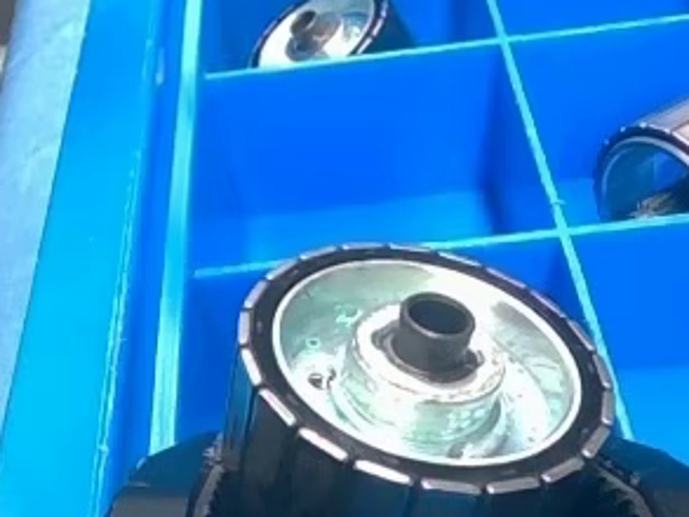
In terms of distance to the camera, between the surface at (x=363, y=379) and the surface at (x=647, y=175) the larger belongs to the surface at (x=647, y=175).
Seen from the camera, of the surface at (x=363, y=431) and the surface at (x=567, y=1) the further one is the surface at (x=567, y=1).
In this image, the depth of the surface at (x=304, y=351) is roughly 3.4 inches.
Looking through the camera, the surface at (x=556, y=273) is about 5.5 inches away.
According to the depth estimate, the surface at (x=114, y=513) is 3.0 inches from the camera.
